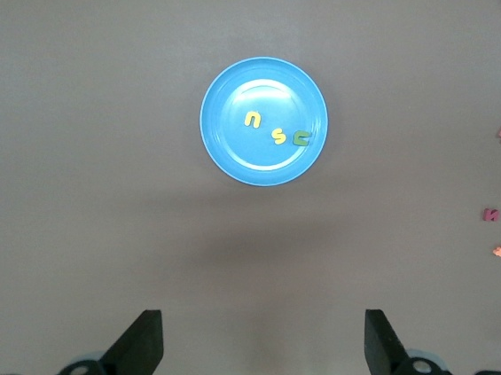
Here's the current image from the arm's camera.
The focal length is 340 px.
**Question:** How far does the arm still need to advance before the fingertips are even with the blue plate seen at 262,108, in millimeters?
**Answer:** ~398 millimeters

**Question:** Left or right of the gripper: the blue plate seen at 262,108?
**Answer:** Left

